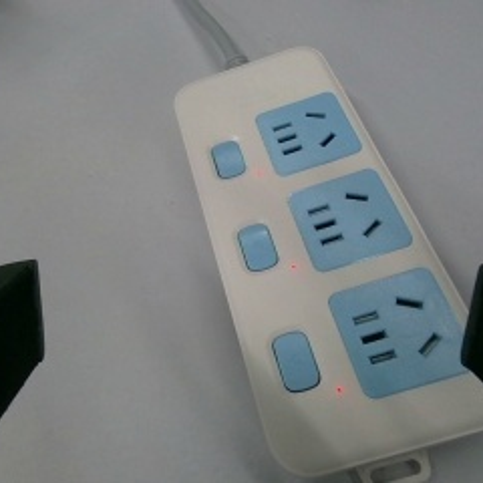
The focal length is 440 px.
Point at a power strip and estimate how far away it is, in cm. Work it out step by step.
Position in the image: (329, 272)
Edges: (226, 293), (421, 228)
Size in pixels = sqrt((421 - 226)^2 + (293 - 228)^2) = 206 px
Actual size ≈ 6.8 cm
Distance from the camera = focal length * actual size / size in pixels = 440 * 6.8 / 206 = 14.5 cm
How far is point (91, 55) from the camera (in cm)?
27.0
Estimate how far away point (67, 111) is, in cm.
25.2
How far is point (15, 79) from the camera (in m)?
0.28
